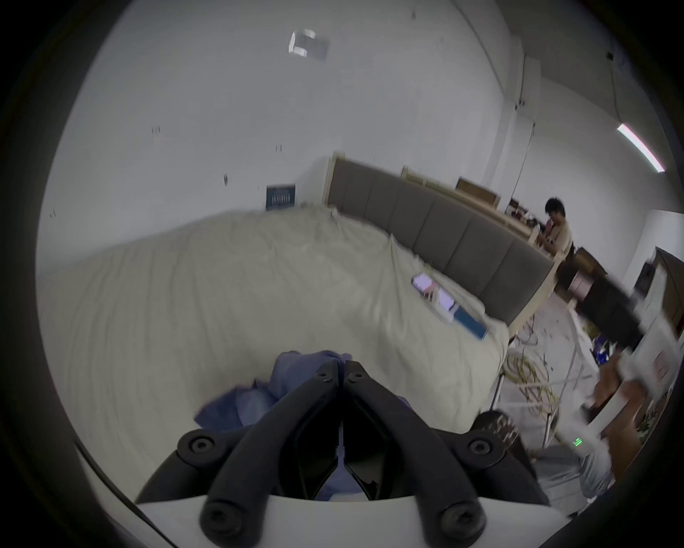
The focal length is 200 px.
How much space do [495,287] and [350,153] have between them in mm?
1135

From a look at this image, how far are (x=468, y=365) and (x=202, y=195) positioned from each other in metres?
1.219

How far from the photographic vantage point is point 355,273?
0.653m

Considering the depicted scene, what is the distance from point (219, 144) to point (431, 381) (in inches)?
45.77

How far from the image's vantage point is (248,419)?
9.96 inches

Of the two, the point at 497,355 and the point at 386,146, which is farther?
the point at 386,146

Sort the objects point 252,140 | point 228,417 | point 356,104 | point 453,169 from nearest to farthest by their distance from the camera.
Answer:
point 228,417, point 252,140, point 356,104, point 453,169

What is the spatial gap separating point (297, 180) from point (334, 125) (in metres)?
0.404

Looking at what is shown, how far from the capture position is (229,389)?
0.294 metres

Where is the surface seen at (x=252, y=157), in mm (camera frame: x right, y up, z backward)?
(-439, 573, -819)

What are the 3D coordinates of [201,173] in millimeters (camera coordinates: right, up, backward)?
(-641, 460, -698)

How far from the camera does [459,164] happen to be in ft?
7.266

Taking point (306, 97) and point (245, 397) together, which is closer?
point (245, 397)

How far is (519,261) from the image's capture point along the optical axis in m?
0.483

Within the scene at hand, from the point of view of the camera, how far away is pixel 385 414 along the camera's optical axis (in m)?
0.061

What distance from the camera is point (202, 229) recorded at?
718 millimetres

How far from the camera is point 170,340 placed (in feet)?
1.059

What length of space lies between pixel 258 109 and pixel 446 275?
110.1 cm

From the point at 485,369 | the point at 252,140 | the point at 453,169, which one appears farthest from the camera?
the point at 453,169

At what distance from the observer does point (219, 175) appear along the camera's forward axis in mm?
763

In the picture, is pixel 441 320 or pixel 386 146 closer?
pixel 441 320

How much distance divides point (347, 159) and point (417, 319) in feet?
2.947

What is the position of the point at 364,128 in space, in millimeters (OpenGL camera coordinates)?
(145, 960, -1104)
